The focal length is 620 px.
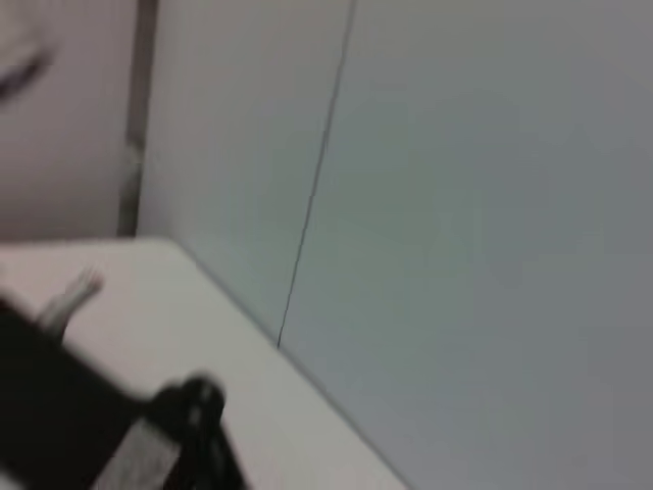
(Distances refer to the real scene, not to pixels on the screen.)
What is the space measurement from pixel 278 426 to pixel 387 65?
30.9cm

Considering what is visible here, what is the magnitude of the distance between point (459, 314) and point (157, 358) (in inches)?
11.19

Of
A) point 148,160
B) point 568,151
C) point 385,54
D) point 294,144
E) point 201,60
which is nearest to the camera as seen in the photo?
point 568,151

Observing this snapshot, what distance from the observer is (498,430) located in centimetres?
42.9

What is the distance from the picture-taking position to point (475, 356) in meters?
0.439

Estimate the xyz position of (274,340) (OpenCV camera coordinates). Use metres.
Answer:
(-0.061, 0.097, 0.639)

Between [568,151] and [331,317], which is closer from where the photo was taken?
[568,151]

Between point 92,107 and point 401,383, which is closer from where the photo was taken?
point 401,383

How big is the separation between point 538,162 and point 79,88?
0.608 meters

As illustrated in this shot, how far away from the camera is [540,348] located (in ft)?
1.306

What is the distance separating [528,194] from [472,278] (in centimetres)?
7.3

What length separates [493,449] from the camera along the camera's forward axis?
43.4cm

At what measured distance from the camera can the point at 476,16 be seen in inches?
16.50

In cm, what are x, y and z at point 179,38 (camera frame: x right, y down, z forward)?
(-18.7, -25.2, 75.3)

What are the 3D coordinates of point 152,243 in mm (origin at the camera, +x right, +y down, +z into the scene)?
(-232, -4, 795)

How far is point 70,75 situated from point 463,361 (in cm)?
60.0

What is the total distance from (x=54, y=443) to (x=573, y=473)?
1.015 ft

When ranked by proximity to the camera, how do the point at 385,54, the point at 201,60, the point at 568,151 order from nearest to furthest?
the point at 568,151 → the point at 385,54 → the point at 201,60

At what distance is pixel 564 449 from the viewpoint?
0.390 meters

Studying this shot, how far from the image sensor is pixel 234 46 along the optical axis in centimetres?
65.6

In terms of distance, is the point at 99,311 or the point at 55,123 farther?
the point at 55,123

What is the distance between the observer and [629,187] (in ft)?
1.137

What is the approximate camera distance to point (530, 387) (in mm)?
407
